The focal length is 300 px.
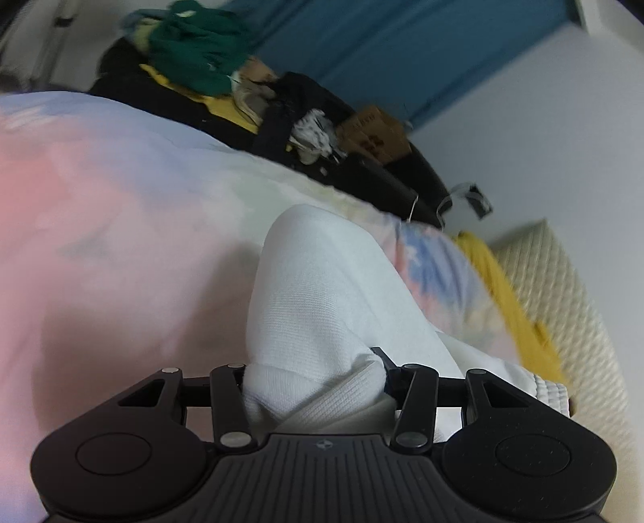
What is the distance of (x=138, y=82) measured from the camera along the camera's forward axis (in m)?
0.661

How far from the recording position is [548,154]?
1020 millimetres

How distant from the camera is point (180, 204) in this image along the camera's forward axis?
354 millimetres

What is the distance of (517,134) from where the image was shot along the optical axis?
3.727ft

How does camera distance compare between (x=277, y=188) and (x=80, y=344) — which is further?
(x=277, y=188)

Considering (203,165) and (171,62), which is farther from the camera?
(171,62)

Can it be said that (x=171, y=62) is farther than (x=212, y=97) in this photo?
No

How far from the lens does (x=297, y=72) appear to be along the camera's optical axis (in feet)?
4.124

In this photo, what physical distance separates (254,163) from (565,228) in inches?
49.50

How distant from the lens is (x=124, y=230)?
0.280 m

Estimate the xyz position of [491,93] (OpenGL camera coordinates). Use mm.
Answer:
(921, 1044, -1244)

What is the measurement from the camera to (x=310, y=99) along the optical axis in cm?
121.6

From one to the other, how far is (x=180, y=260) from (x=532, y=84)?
1.799 meters

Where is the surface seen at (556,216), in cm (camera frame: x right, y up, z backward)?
(100.4, 27.9, -100.3)

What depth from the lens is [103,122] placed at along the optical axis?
27.3 cm

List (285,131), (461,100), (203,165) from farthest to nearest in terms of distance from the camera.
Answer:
(461,100) > (285,131) > (203,165)

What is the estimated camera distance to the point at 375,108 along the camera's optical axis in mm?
1355

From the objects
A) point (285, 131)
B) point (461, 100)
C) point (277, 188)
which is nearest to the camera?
point (277, 188)

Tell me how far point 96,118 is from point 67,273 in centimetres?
22.0

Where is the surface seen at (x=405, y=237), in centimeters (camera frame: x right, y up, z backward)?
(22.6, 12.5, -83.9)

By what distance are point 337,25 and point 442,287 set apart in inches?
51.37

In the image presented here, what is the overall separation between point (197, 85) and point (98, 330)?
95.2cm

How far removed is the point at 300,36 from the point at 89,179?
134.4 cm
